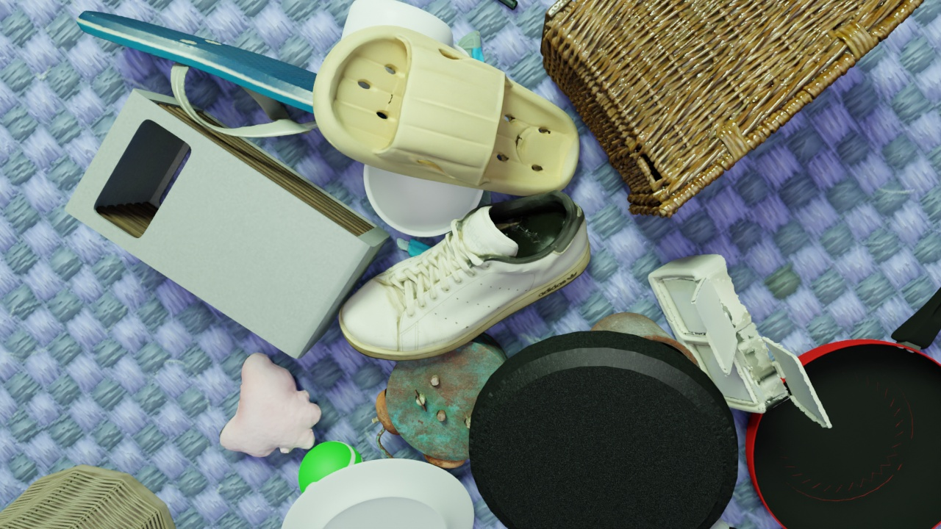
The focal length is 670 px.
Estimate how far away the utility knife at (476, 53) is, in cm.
63.7
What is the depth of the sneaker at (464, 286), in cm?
58.6
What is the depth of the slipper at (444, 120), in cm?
54.5
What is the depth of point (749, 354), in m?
0.540
